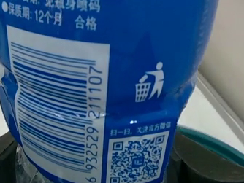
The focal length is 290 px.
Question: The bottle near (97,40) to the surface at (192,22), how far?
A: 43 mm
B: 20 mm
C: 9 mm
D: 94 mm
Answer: B

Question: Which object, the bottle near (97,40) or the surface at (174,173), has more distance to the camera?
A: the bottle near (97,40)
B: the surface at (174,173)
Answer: B

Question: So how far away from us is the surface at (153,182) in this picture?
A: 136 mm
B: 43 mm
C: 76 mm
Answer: C

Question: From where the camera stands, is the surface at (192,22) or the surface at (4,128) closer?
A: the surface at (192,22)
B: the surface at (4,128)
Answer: A

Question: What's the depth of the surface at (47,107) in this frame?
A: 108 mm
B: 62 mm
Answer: B

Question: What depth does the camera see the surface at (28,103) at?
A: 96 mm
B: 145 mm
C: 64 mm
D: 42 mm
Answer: C

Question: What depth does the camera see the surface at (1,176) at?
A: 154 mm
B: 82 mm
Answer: B

